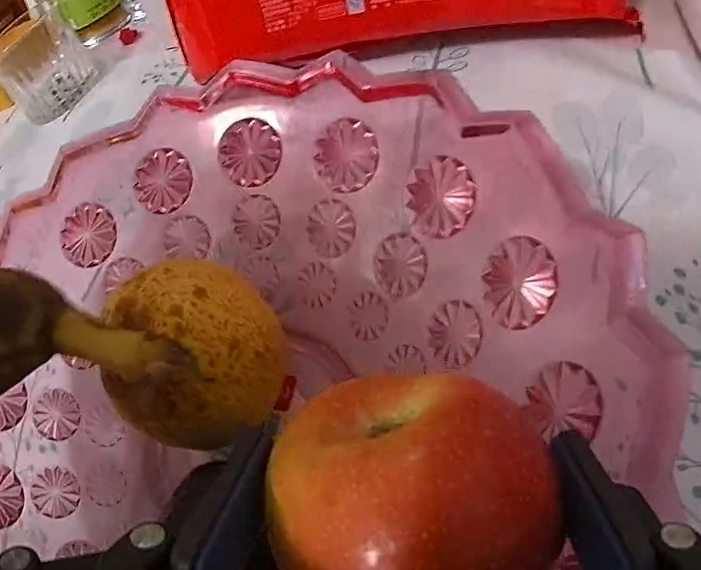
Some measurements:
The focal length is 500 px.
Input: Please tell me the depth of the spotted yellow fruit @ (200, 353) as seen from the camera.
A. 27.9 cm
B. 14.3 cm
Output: B
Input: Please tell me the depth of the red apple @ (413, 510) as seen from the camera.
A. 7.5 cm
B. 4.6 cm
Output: A
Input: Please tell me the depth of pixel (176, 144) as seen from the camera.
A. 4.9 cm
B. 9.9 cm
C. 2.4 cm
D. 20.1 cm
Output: D
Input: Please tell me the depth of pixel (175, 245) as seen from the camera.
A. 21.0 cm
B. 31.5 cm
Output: A
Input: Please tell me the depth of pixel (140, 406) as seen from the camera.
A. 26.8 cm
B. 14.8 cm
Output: B
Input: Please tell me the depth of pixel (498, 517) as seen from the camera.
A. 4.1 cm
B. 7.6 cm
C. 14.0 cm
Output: B
